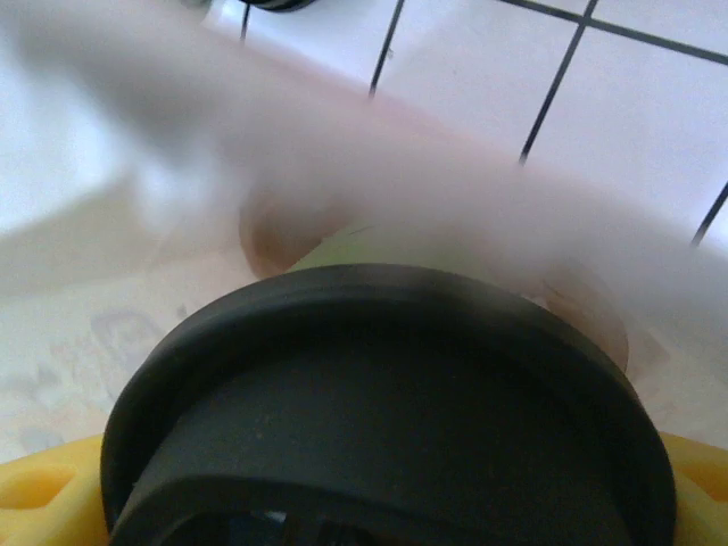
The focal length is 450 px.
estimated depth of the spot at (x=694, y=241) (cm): 23.7
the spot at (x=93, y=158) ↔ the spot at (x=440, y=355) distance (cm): 39.9
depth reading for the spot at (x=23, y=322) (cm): 43.8
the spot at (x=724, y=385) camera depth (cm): 24.7
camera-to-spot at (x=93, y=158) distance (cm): 36.4
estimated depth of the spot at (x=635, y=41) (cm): 22.6
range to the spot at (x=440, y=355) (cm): 5.7
